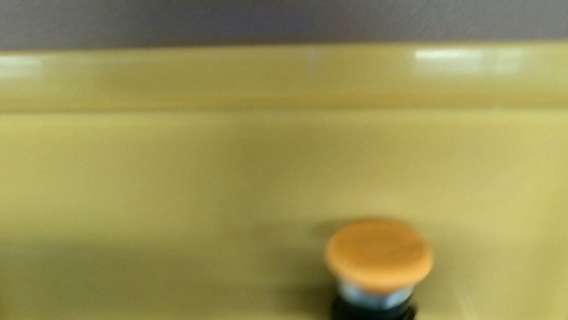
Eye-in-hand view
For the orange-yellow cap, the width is 4.0 cm.
